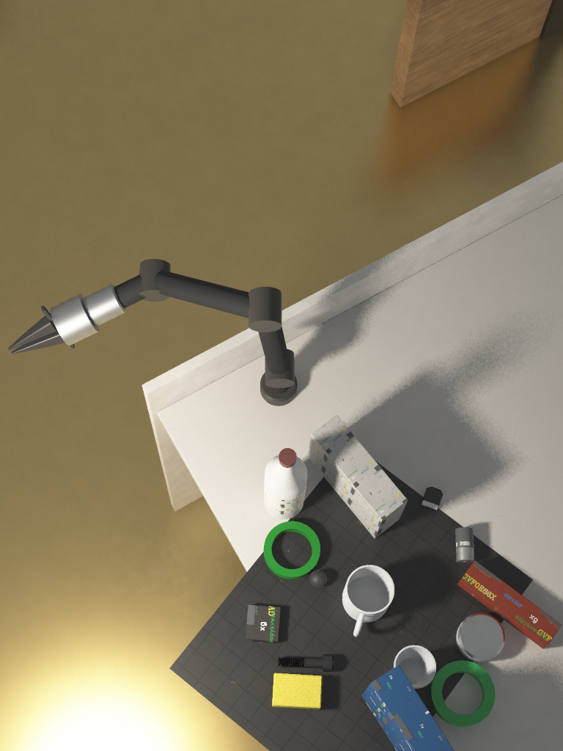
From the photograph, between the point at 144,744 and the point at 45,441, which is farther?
the point at 45,441

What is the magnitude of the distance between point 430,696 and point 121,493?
3.927 feet

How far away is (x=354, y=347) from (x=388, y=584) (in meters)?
0.486

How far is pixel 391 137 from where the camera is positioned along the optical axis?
12.120ft

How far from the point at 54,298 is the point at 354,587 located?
4.632 feet

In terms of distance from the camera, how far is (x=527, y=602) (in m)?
2.426

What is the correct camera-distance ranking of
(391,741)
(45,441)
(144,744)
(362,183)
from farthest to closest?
(362,183) > (45,441) > (144,744) > (391,741)

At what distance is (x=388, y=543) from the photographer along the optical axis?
249.8cm

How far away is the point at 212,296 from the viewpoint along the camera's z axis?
2251 mm

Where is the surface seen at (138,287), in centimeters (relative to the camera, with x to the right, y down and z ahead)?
(-25.1, -15.5, 234.8)

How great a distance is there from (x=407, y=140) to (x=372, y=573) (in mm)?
1623

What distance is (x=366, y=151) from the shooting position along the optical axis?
3678 millimetres

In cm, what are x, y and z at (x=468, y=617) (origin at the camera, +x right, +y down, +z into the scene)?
(33.9, 44.0, 242.2)

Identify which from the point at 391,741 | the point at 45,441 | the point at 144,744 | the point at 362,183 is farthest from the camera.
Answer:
the point at 362,183

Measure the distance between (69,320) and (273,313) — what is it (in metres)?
0.394

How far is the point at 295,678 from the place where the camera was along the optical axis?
93.53 inches

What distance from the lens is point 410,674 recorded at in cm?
241.6

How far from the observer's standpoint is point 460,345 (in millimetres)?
2632

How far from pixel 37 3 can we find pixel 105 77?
315 mm

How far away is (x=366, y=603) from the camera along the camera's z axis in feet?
8.059

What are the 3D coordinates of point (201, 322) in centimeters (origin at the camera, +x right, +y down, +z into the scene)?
(-20.9, -14.0, 350.3)

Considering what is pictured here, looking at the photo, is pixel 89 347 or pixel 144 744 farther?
pixel 89 347

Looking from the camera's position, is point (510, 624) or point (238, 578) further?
point (238, 578)
